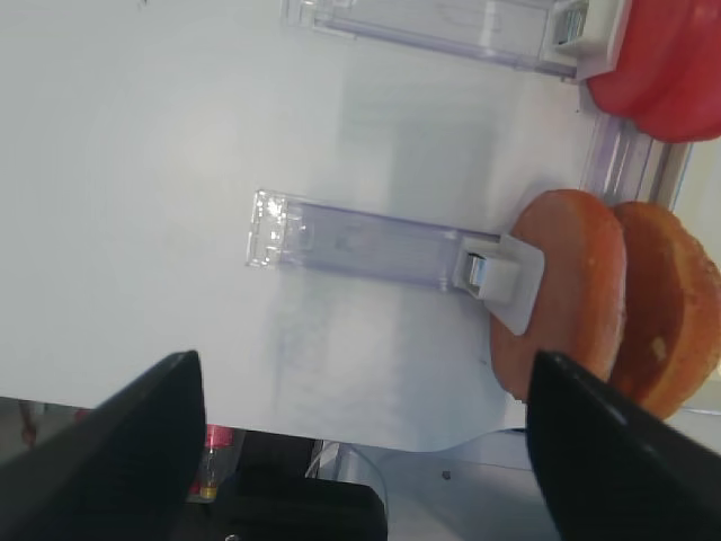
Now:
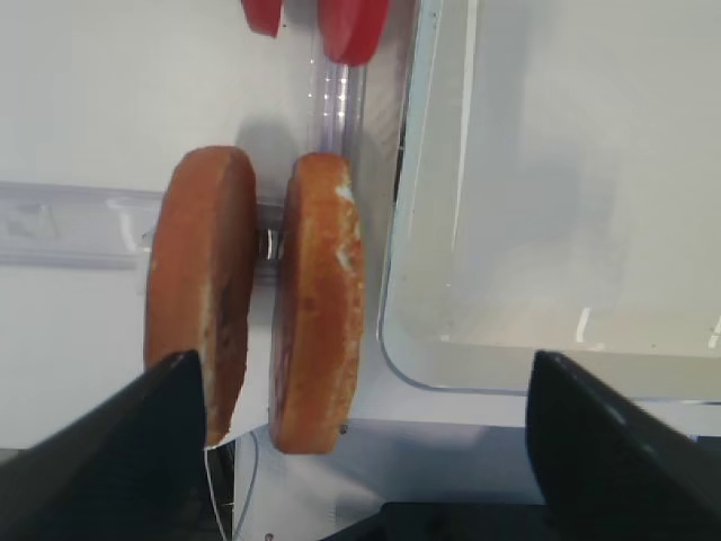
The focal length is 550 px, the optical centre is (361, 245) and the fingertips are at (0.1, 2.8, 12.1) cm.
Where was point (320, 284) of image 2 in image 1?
[698, 286]
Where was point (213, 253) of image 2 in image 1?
[626, 255]
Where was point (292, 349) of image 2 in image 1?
[675, 332]
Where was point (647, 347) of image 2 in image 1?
out of view
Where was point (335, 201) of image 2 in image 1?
[685, 233]
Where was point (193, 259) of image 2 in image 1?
[616, 259]
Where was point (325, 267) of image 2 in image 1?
[698, 275]
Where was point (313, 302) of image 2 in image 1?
[696, 298]
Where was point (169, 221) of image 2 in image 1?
[592, 231]
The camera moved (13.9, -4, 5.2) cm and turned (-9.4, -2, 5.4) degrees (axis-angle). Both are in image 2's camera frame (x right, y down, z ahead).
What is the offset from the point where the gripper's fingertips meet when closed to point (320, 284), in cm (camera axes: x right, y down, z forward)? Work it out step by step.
In image 1: (698, 286)
Lens distortion: small
Without the rotation = (698, 286) rotated by (9.4, 2, -5.4) degrees = (725, 162)
Parallax in x = 725 − 320 = 405 px
Pixels from centre = 725 − 361 = 364 px
Depth = (focal length × move right − pixels from centre × move ahead) ÷ parallax = (550 × 13.9 − 364 × 5.2) ÷ 405 = (7645 − 1892.8) ÷ 405 = 5752.2 ÷ 405 = 14.2 cm
Right of the camera = (x − centre x) × depth ÷ focal length = (320 − 361) × 14.2 ÷ 550 = -1.1 cm
Down from the camera = (y − centre y) × depth ÷ focal length = (284 − 245) × 14.2 ÷ 550 = 1.0 cm
Offset = (right, down, depth) − fingertips = (-1.1, 1.0, 14.2) − (0.1, 2.8, 12.1) = (-1.2, -1.8, 2.1) cm
Between the fingers? no
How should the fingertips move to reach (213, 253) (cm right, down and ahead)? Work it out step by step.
In image 1: (626, 255)
Lens distortion: small
Without the rotation = (626, 255) rotated by (9.4, 2, -5.4) degrees = (650, 137)
Parallax in x = 650 − 213 = 437 px
Pixels from centre = 650 − 361 = 289 px
Depth = (focal length × move right − pixels from centre × move ahead) ÷ parallax = (550 × 13.9 − 289 × 5.2) ÷ 437 = (7645 − 1502.8) ÷ 437 = 6142.2 ÷ 437 = 14.1 cm
Right of the camera = (x − centre x) × depth ÷ focal length = (213 − 361) × 14.1 ÷ 550 = -3.8 cm
Down from the camera = (y − centre y) × depth ÷ focal length = (253 − 245) × 14.1 ÷ 550 = 0.2 cm
Offset = (right, down, depth) − fingertips = (-3.8, 0.2, 14.1) − (0.1, 2.8, 12.1) = (-3.9, -2.6, 2.0) cm
Between the fingers? no
